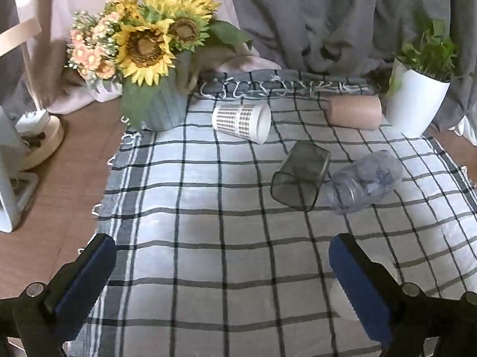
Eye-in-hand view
does moving the checked cloth located at column 214, row 304 to the white cup located at column 249, row 122 mean bringing it closer to the camera or farther from the camera? farther
With the checked cloth located at column 214, row 304 as the fixed target, is the white cup located at column 249, row 122 moved down or up in the image? down
Quick one: the white cup located at column 249, row 122 wider than 8 centimetres? True or false? false
